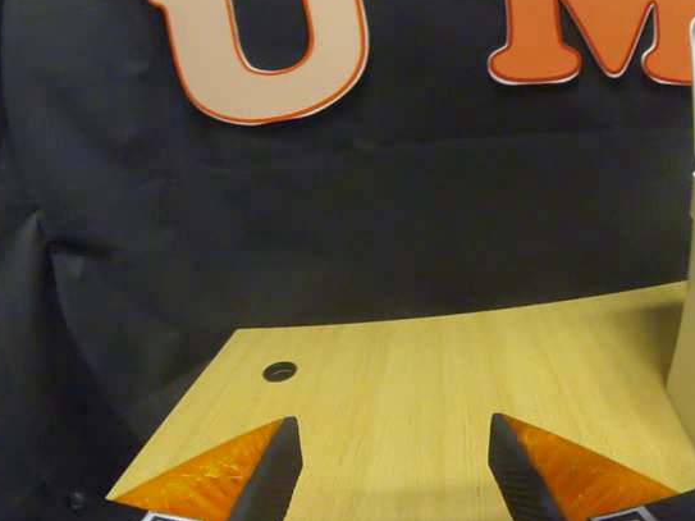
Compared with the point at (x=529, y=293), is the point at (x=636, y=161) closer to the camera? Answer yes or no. yes
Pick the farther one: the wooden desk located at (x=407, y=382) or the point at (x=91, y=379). the point at (x=91, y=379)
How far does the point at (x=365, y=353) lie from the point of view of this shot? 59.7 cm
